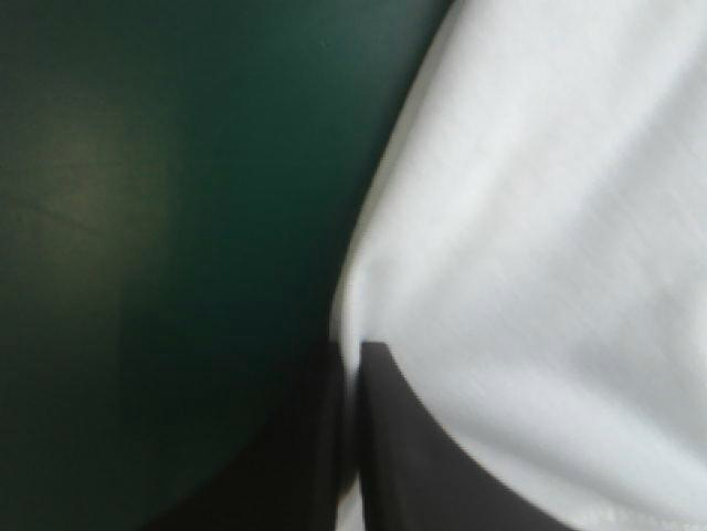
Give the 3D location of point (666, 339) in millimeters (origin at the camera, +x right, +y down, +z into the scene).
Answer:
(71, 23, 124)

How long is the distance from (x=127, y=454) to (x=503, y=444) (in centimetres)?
8.6

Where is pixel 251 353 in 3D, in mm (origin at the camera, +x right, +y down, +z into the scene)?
(-22, 25, 121)

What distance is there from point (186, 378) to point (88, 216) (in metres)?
0.041

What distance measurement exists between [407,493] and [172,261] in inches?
2.82

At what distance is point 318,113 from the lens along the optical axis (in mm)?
110

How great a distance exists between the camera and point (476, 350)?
12.2 cm

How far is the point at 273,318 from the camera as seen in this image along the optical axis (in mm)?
119

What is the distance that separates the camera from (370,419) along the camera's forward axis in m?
0.087

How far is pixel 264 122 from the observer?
0.110m

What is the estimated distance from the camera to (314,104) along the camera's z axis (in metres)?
0.110

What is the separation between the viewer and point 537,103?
0.112m

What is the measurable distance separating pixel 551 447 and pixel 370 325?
0.052m

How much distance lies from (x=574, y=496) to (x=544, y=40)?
105 mm

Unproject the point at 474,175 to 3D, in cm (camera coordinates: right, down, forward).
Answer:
(2.6, -1.3, 11.3)

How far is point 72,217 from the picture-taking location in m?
0.112

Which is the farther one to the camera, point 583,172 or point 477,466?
point 583,172

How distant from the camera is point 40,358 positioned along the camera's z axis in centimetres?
11.9

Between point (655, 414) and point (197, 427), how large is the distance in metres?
0.106
